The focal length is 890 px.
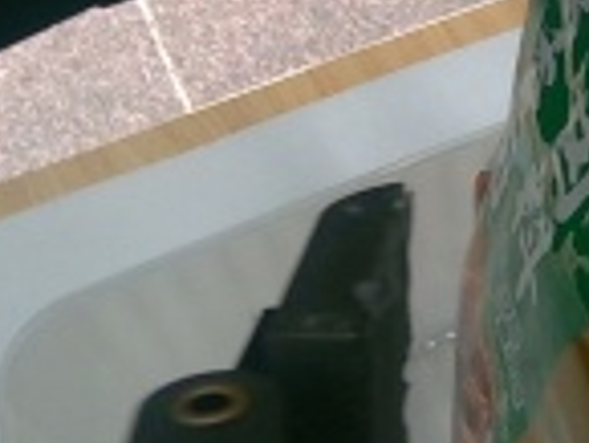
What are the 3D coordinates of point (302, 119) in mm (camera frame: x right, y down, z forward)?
(5, -47, 420)

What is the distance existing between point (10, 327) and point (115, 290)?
0.130 metres

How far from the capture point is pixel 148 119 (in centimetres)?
136.5

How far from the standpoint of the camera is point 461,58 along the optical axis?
0.423m

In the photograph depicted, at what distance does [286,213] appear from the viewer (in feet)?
0.888

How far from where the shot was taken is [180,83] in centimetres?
139.8

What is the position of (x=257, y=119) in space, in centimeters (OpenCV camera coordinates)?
(-1.6, -4.9, 43.5)

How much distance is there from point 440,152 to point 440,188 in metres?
0.015

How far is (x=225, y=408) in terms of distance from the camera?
0.246 feet

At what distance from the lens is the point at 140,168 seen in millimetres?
431

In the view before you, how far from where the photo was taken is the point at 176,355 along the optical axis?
293 mm

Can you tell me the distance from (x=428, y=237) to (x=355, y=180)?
98 millimetres

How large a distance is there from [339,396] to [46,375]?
0.199 m

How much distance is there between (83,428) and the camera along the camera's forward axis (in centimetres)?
27.5

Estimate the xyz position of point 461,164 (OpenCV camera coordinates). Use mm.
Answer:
(53, -18, 276)

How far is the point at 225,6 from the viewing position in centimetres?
147.9
